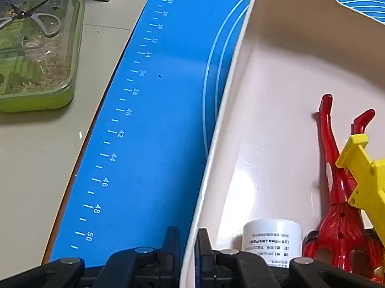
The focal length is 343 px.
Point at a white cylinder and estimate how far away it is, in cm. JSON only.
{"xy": [272, 239], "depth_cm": 18.8}
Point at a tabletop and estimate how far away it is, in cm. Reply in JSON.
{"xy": [151, 111], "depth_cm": 26.7}
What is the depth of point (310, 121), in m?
0.27
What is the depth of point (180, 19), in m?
0.32
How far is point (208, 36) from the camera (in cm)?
31.2
